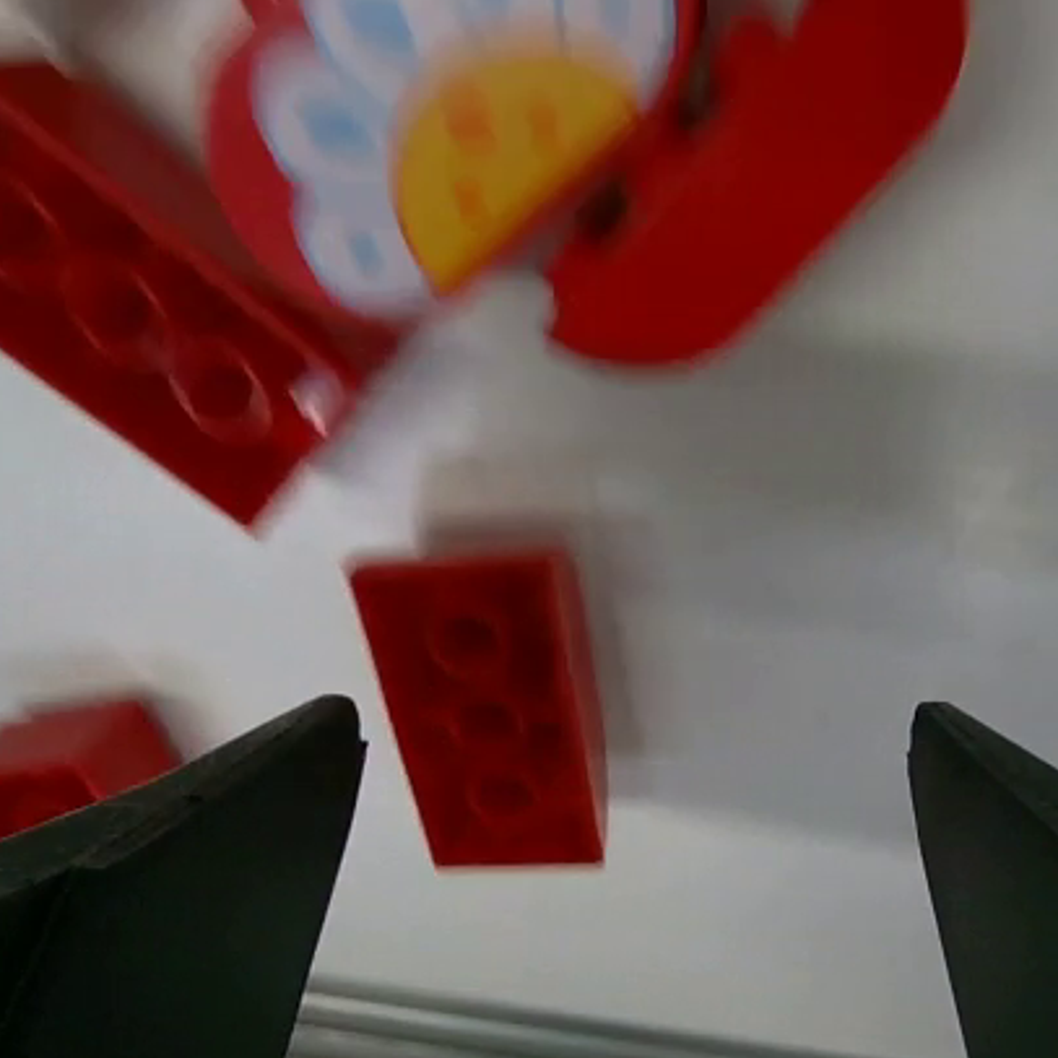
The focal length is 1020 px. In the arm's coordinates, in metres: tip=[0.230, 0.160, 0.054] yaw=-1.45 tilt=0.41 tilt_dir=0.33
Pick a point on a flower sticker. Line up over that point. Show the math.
Flower sticker: at (401, 118)
Going straight down, the gripper lands at: (657, 605)
Offset right in the image ~ -0.026 m
Offset up in the image ~ 0.080 m
Image right, in the arm's axes = (cos(yaw), sin(yaw)) = (cos(-1.45), sin(-1.45)) = (0.121, -0.993)
Image up, in the arm's axes = (-sin(yaw), cos(yaw)) = (0.993, 0.121)
Move = offset right * image right + offset up * image up = -0.026 * (0.121, -0.993) + 0.080 * (0.993, 0.121) = (0.076, 0.035) m
New position = tip + move = (0.230, 0.160) + (0.076, 0.035) = (0.306, 0.195) m
Length of the move = sqrt(0.076**2 + 0.035**2) = 0.084 m
Lined up before moving (within 0.02 m)? 0.084 >= 0.02, so no
